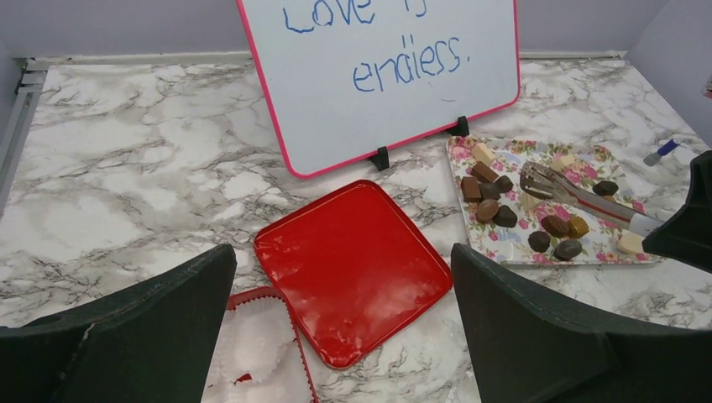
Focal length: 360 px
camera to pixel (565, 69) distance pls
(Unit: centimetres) 74.5 cm.
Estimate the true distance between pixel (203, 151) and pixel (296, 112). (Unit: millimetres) 150 mm.
